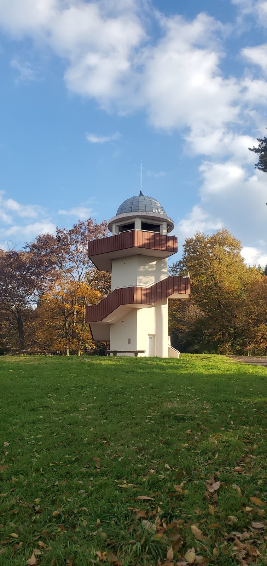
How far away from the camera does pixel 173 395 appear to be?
34.4 feet

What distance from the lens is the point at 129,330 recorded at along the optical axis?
25.7 m

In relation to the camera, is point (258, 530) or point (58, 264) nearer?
point (258, 530)

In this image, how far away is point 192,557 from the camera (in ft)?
12.7

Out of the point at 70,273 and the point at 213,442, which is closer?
the point at 213,442

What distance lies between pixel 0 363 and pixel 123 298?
380 inches

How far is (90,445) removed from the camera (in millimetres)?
6934

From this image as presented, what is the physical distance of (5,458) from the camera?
21.1ft

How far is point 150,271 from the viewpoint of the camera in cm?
2664

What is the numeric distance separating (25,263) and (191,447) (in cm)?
3296

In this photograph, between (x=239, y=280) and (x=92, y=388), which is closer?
(x=92, y=388)

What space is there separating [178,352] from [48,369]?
1333cm

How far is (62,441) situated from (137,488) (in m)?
2.43

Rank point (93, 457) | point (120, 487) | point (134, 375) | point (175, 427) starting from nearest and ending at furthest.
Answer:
point (120, 487) → point (93, 457) → point (175, 427) → point (134, 375)

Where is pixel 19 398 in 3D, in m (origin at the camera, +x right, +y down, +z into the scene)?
(-3.27, 3.32, 10.31)

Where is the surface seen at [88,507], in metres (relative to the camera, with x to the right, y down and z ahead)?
(-0.61, 3.07, 4.91)

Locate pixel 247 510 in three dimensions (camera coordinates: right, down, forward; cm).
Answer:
(144, 287, 453)

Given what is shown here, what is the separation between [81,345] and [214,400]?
27.9 metres

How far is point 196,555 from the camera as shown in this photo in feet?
12.8

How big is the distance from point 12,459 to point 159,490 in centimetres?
282

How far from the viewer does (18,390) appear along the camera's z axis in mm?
11344

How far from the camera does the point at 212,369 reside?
52.7 ft

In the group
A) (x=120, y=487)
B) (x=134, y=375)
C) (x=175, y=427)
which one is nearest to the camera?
(x=120, y=487)
